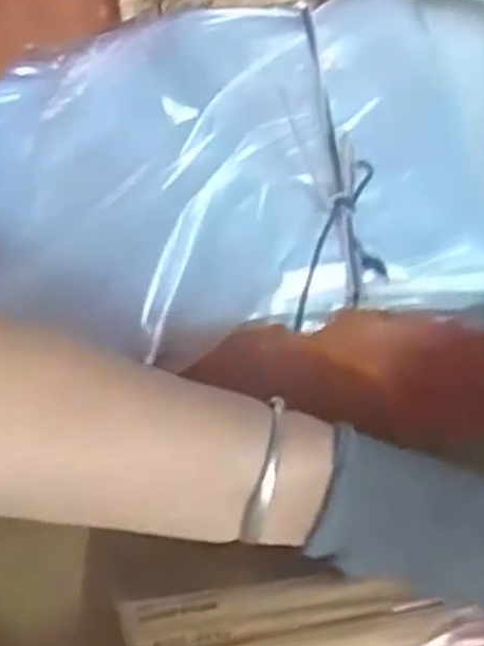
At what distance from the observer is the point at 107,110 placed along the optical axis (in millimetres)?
505

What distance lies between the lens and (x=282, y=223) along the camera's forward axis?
46.1 cm

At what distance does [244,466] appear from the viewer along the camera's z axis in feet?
1.114

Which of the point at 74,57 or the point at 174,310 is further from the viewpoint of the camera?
the point at 74,57

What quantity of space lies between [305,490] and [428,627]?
70mm

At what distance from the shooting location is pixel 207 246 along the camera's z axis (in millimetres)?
461

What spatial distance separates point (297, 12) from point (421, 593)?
0.346 m

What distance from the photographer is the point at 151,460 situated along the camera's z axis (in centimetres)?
33.7

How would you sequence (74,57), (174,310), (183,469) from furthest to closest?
1. (74,57)
2. (174,310)
3. (183,469)

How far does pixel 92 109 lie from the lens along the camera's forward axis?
511mm

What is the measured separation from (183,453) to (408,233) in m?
0.201

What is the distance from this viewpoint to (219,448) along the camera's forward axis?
33.9 centimetres

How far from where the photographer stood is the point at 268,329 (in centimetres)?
49.3

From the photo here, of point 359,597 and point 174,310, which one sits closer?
point 359,597

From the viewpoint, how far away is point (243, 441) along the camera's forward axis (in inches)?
13.43

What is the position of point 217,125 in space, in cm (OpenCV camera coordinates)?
(-1.4, -11.4, 47.3)

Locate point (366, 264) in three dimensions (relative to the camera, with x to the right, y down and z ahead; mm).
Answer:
(67, -32, 459)

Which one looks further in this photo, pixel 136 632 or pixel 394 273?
pixel 394 273

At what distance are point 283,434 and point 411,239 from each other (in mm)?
168

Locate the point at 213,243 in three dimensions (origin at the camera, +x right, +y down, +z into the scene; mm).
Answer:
(-16, -44, 461)

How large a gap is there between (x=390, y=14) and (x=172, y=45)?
0.439 ft

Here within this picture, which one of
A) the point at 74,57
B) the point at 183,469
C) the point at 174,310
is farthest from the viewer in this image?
the point at 74,57

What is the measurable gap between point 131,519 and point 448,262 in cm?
21.8
